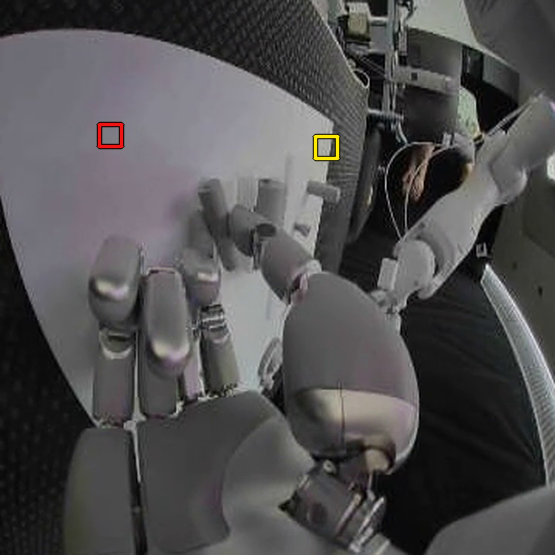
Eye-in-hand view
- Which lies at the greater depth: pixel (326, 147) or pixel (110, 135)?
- Pixel (326, 147).
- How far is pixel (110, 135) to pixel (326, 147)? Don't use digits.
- Thirty-two centimetres.
